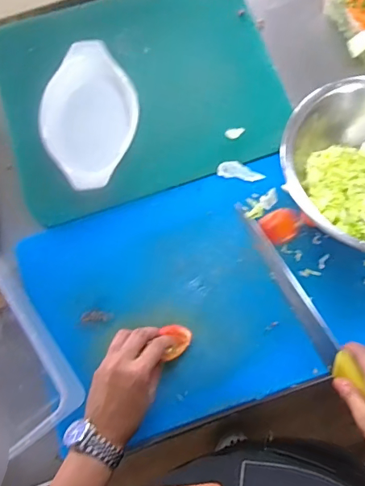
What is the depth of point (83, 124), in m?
0.612
